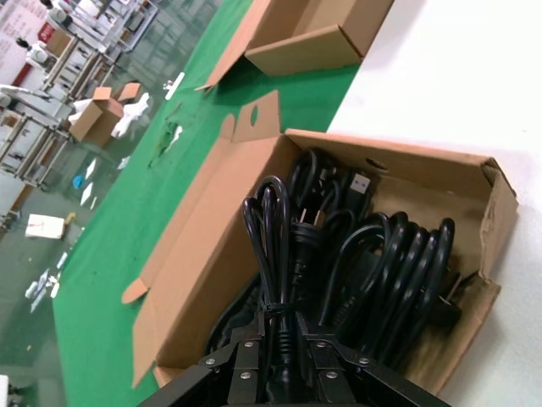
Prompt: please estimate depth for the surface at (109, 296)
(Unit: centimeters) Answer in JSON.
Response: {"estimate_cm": 53.7}

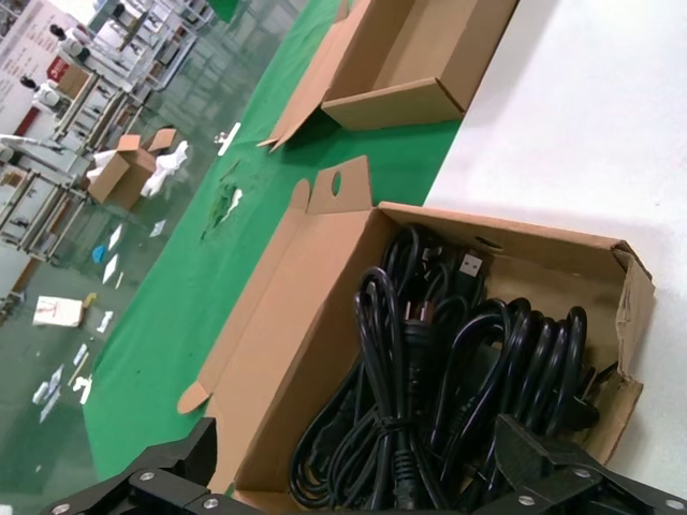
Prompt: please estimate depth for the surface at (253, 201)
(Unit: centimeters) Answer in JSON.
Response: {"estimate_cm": 62.9}

